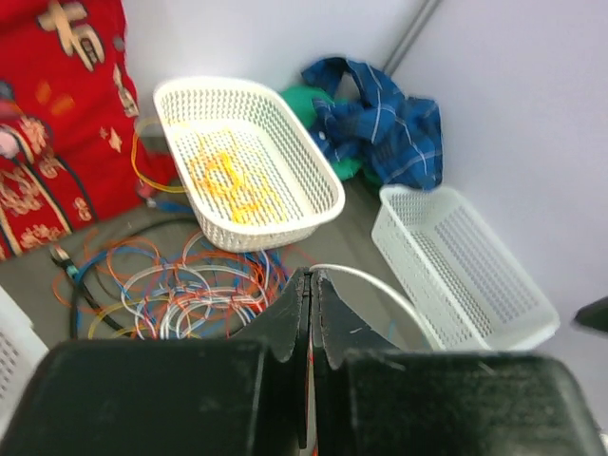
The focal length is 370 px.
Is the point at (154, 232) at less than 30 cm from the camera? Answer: Nope.
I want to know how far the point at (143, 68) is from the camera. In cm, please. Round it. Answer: Approximately 61 cm.
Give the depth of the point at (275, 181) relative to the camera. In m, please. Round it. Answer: Approximately 0.69 m.
